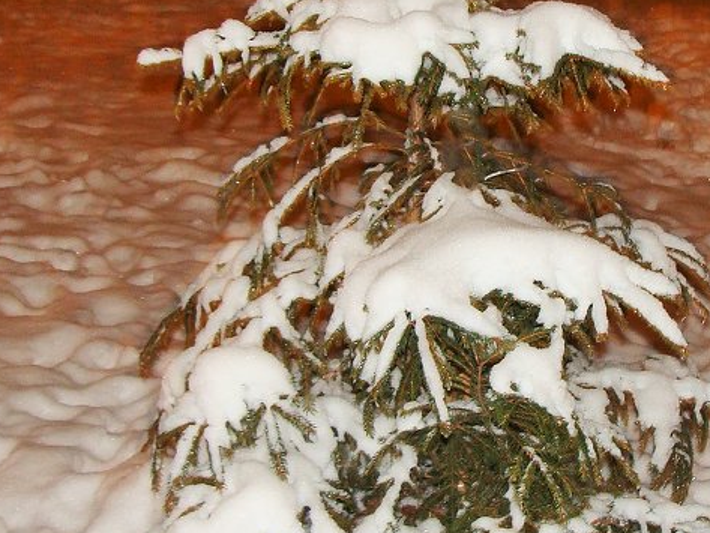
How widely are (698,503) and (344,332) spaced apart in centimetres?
135

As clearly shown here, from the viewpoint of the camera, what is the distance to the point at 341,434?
142 inches

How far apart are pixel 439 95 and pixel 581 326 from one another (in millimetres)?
660

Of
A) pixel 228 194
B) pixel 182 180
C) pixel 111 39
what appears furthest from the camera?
pixel 111 39

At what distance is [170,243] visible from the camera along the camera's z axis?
6.09 m

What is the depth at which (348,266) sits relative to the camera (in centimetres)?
343

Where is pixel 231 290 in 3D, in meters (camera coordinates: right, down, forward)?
(-0.33, 0.06, 3.67)

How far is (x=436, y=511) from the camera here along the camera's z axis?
3.52 metres

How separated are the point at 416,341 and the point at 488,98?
2.16 ft

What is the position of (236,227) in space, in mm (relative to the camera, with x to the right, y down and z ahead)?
(-553, -187, 6287)

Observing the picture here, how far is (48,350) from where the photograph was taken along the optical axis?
16.6 feet

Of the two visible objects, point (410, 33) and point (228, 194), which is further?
point (228, 194)

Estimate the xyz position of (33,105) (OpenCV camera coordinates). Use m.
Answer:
(-1.94, -0.98, 8.13)

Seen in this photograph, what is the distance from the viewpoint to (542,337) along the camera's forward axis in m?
3.13

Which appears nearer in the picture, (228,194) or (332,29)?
(332,29)

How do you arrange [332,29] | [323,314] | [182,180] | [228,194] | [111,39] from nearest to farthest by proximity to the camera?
[332,29] → [228,194] → [323,314] → [182,180] → [111,39]

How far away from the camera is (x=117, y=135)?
7.54m

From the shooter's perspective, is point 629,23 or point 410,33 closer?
point 410,33

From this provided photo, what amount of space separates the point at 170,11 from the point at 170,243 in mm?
5382

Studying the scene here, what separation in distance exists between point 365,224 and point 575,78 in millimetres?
718

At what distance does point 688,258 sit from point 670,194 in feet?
10.5

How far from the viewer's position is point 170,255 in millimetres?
5954

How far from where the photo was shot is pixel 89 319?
533cm
